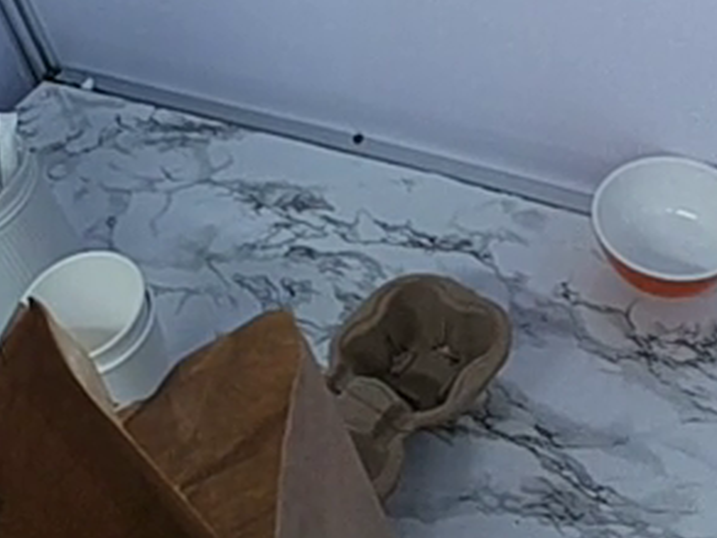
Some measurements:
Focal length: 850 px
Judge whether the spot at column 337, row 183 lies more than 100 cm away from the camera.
no
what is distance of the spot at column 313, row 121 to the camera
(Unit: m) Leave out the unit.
0.793
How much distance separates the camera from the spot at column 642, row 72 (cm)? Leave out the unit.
57.2
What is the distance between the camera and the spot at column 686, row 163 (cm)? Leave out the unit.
59.4
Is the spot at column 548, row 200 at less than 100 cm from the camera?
yes
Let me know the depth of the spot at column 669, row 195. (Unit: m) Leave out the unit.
0.598
